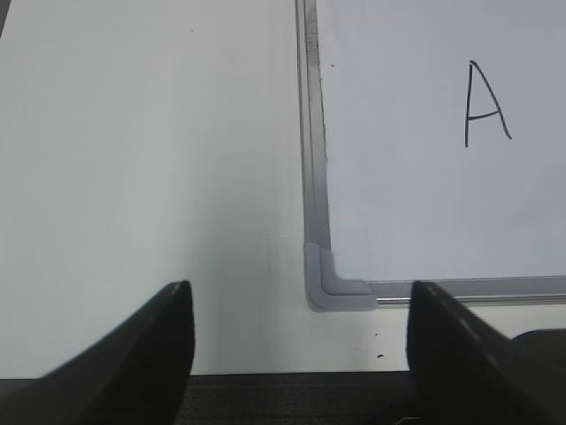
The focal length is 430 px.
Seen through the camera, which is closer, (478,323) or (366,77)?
(478,323)

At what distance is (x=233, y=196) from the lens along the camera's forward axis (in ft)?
1.116

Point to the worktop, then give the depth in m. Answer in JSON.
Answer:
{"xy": [133, 158], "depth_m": 0.359}

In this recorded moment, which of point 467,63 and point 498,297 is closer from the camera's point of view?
point 498,297

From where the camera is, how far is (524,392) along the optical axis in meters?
0.068

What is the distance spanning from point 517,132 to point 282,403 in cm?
26.4

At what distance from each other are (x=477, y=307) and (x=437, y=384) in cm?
22.5

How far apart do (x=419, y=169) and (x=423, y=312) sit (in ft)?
0.810

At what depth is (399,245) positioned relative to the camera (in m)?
0.315

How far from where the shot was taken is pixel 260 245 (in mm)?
324

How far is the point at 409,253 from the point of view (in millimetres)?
313

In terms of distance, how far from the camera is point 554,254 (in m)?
0.305

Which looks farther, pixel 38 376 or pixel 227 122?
pixel 227 122

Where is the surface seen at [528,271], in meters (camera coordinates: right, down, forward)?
(0.169, 0.051, 0.303)

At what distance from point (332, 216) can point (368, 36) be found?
16.9 centimetres

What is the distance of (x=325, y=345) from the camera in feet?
0.971

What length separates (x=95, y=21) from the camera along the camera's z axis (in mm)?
415

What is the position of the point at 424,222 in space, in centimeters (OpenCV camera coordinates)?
(10.4, 1.8, 32.0)
